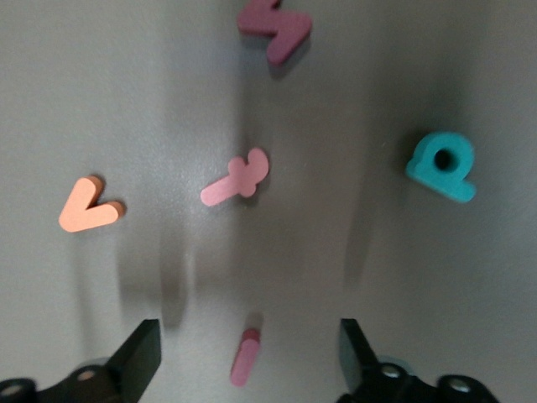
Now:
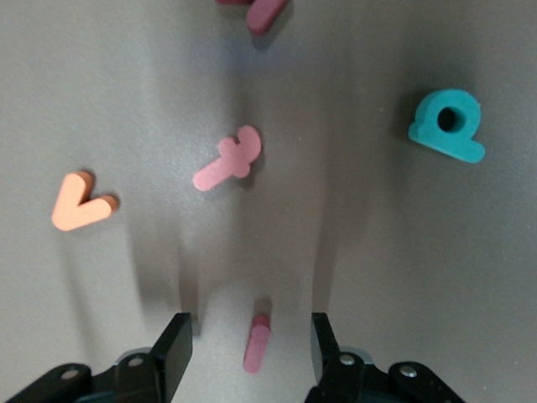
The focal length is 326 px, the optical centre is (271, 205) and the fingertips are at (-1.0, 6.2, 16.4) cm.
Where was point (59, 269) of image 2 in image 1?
[59, 269]
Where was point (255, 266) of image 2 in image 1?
[251, 281]
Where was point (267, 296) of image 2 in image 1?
[259, 312]
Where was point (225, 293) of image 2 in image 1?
[219, 305]
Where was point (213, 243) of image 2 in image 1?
[212, 256]
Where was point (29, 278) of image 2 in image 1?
[27, 275]
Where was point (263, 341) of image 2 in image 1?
[251, 355]
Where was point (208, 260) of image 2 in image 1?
[206, 272]
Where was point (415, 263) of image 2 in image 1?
[406, 290]
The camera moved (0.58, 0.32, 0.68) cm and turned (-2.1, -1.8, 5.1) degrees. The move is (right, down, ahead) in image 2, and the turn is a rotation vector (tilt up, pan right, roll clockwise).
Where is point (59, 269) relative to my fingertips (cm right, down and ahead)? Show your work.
In image 1: (59, 269)
Lens distortion: small
With the camera's turn undone = (59, 269) rotated by (2.1, 1.8, -5.1) degrees = (81, 273)
Parallax in x = 81 − 59 = 22 px
Pixels from centre = 81 − 271 = -190 px
Depth = (focal length × move right − pixels from centre × move ahead) ÷ parallax = (326 × 0.58 − (-190) × 0.68) ÷ 22 = (189.08 − (-129.2)) ÷ 22 = 318.28 ÷ 22 = 14.5 cm
Right of the camera = (x − centre x) × depth ÷ focal length = (59 − 271) × 14.5 ÷ 326 = -9.4 cm
Down from the camera = (y − centre y) × depth ÷ focal length = (269 − 205) × 14.5 ÷ 326 = 2.8 cm
From the fingertips = (right, down, depth) − fingertips = (-9.4, 2.8, 14.5) − (-1.0, 6.2, 16.4) = (-8.4, -3.4, -1.9) cm
Would the fingertips close on that exact spot? no
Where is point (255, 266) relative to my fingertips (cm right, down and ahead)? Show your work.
In image 1: (251, 281)
Lens distortion: small
With the camera's turn undone = (251, 281) rotated by (2.1, 1.8, -5.1) degrees = (268, 269)
Parallax in x = 268 − 255 = 13 px
Pixels from centre = 268 − 271 = -3 px
Depth = (focal length × move right − pixels from centre × move ahead) ÷ parallax = (326 × 0.58 − (-3) × 0.68) ÷ 13 = (189.08 − (-2.04)) ÷ 13 = 191.12 ÷ 13 = 14.7 cm
Right of the camera = (x − centre x) × depth ÷ focal length = (255 − 271) × 14.7 ÷ 326 = -0.7 cm
Down from the camera = (y − centre y) × depth ÷ focal length = (266 − 205) × 14.7 ÷ 326 = 2.8 cm
From the fingertips = (right, down, depth) − fingertips = (-0.7, 2.8, 14.7) − (-1.0, 6.2, 16.4) = (0.3, -3.4, -1.7) cm
Would the fingertips close on that exact spot? no
